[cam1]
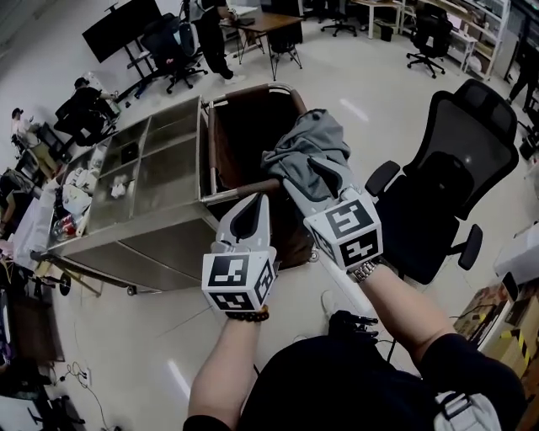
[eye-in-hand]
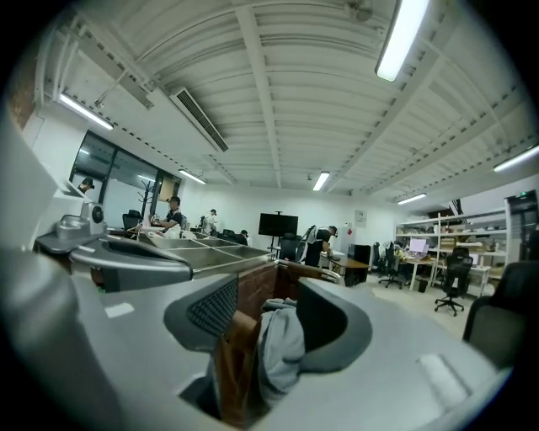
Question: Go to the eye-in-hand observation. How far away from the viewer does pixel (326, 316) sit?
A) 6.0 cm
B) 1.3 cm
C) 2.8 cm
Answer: A

